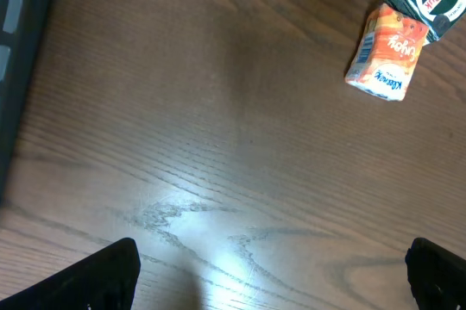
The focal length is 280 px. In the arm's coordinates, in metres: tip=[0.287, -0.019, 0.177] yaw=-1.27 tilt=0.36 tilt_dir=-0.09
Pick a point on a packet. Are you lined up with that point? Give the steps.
Packet: pixel (439, 13)
Going straight down, the gripper lands at: (241, 167)
Error right in the picture ≈ 0.178 m
Error up in the picture ≈ 0.146 m
Picture right, in the arm's axes = (cos(yaw), sin(yaw)) = (cos(-1.27), sin(-1.27)) = (0.296, -0.955)
Picture up, in the arm's axes = (-sin(yaw), cos(yaw)) = (0.955, 0.296)
Move = error right × picture right + error up × picture up = 0.178 × (0.296, -0.955) + 0.146 × (0.955, 0.296) = (0.192, -0.127) m
New position = tip + move = (0.287, -0.019) + (0.192, -0.127) = (0.479, -0.146) m
Distance to move = √(0.192² + (-0.127)²) = 0.230 m
Lined up (within 0.02 m)? 0.230 ≥ 0.02, so no
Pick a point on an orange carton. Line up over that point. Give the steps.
Orange carton: pixel (380, 72)
Going straight down, the gripper lands at: (241, 167)
Error right in the picture ≈ 0.122 m
Error up in the picture ≈ 0.091 m
Picture right, in the arm's axes = (cos(yaw), sin(yaw)) = (cos(-1.27), sin(-1.27)) = (0.296, -0.955)
Picture up, in the arm's axes = (-sin(yaw), cos(yaw)) = (0.955, 0.296)
Move = error right × picture right + error up × picture up = 0.122 × (0.296, -0.955) + 0.091 × (0.955, 0.296) = (0.123, -0.090) m
New position = tip + move = (0.287, -0.019) + (0.123, -0.090) = (0.410, -0.109) m
Distance to move = √(0.123² + (-0.090)²) = 0.152 m
Lined up already (within 0.02 m)? 0.152 ≥ 0.02, so no
